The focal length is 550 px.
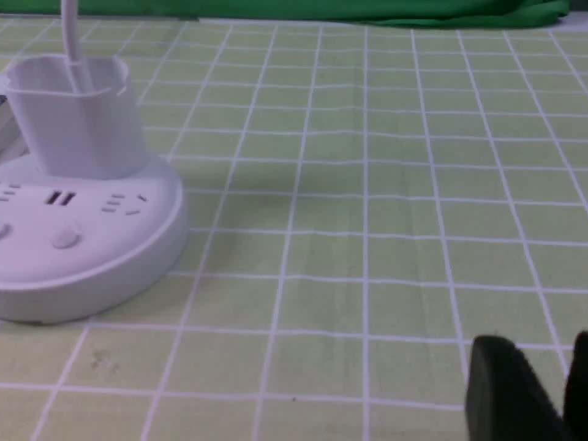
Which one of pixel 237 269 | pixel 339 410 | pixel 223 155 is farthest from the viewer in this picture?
pixel 223 155

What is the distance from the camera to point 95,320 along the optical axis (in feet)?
0.958

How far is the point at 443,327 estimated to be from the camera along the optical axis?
0.289 m

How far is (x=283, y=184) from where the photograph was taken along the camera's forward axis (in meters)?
0.387

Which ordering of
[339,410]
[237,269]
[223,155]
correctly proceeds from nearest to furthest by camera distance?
[339,410] → [237,269] → [223,155]

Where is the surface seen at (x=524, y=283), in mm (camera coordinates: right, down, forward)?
(133, 36, 313)

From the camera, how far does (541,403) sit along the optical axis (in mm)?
88

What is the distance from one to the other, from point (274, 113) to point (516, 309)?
0.254 m

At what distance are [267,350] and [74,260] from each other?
106mm

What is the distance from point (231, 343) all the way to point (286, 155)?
0.176 meters

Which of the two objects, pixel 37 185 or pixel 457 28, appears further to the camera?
pixel 457 28

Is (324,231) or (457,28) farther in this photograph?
(457,28)

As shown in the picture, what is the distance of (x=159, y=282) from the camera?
0.315 m

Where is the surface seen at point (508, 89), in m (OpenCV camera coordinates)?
(0.191, -0.117, 0.489)

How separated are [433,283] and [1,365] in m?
0.223

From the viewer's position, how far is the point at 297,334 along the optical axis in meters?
0.285

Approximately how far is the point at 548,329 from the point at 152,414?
20.3 cm

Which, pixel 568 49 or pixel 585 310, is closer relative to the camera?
pixel 585 310

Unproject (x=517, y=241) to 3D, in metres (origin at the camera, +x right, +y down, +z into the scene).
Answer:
(0.139, 0.013, 0.340)

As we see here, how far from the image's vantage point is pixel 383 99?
0.479 m

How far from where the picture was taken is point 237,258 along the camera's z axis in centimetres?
33.0

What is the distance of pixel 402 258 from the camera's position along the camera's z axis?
12.97 inches

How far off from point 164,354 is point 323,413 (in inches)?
3.28
